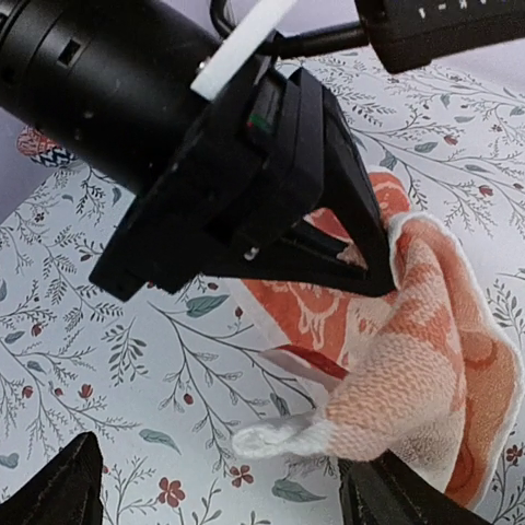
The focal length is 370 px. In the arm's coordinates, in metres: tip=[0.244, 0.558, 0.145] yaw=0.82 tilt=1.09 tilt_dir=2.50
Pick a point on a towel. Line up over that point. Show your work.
Towel: pixel (412, 372)
Spot straight below the gripper: (269, 474)
Error right in the picture ~ 0.048 m
Error up in the picture ~ 0.008 m
Picture right, in the arm's axes = (cos(yaw), sin(yaw)) = (cos(0.82), sin(0.82)) = (0.682, 0.731)
Picture up, in the arm's axes = (-sin(yaw), cos(yaw)) = (-0.731, 0.682)
Move = error right * picture right + error up * picture up = 0.048 * (0.682, 0.731) + 0.008 * (-0.731, 0.682) = (0.027, 0.041) m
Target = tip + move = (0.244, 0.558) + (0.027, 0.041) = (0.271, 0.599) m
Length of the move = sqrt(0.027**2 + 0.041**2) = 0.049 m
Lined up to begin with (within 0.02 m)? 0.049 >= 0.02, so no
